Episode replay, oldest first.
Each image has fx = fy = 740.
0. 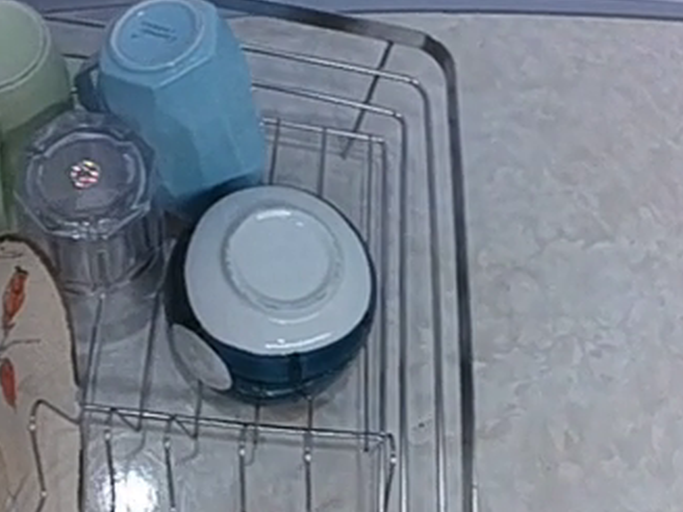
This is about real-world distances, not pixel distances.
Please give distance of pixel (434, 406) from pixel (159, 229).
Roughly 19 centimeters.
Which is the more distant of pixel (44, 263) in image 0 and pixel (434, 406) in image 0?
Pixel (434, 406) in image 0.
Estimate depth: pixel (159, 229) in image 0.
Roughly 35 centimeters.
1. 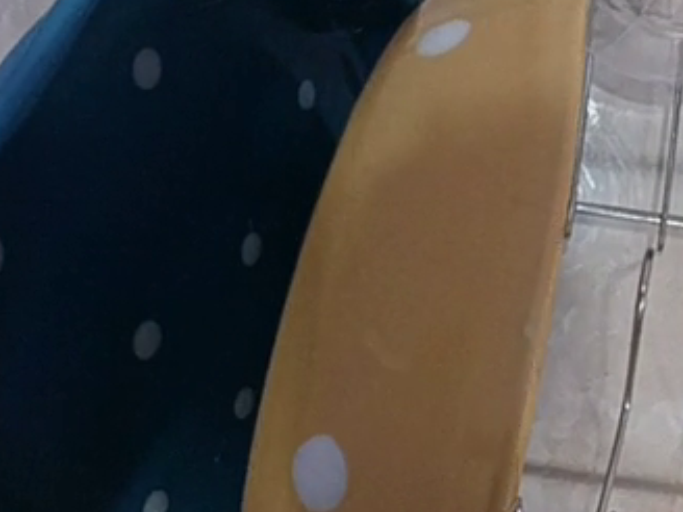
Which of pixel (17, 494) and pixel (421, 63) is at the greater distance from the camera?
Pixel (17, 494).
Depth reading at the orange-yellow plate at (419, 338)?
Roughly 7 centimeters.
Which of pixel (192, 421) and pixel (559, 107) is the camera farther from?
Pixel (192, 421).
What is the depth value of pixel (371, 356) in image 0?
Roughly 44 centimeters.
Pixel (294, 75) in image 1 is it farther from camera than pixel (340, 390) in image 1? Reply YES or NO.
YES.
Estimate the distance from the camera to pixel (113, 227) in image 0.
Roughly 31 centimeters.
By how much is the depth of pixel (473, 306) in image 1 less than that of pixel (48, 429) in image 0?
26 centimeters.
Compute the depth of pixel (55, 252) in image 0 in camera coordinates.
Roughly 31 centimeters.
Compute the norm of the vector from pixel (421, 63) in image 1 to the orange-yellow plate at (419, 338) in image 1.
Roughly 3 centimeters.
